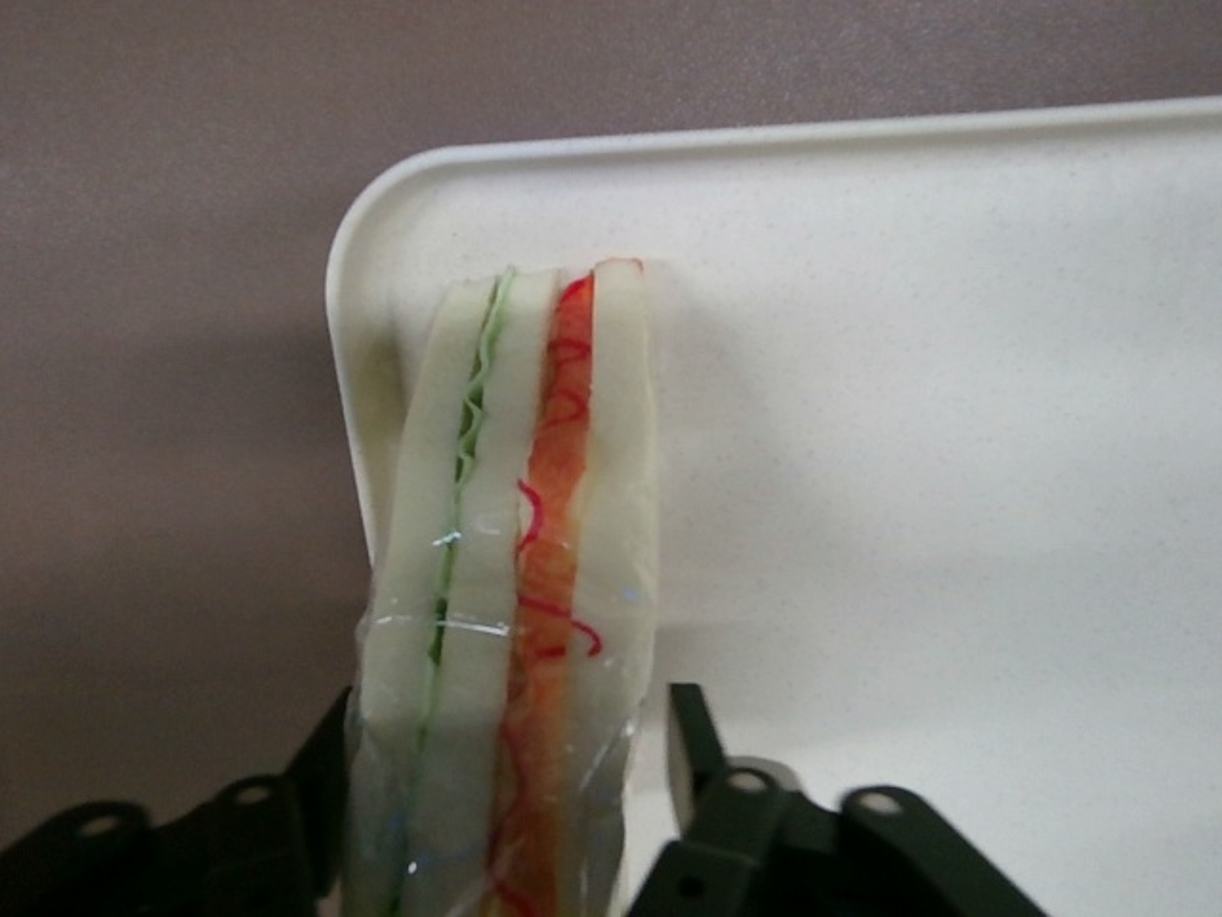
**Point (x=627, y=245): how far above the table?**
Roughly 0 mm.

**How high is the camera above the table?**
Roughly 182 mm.

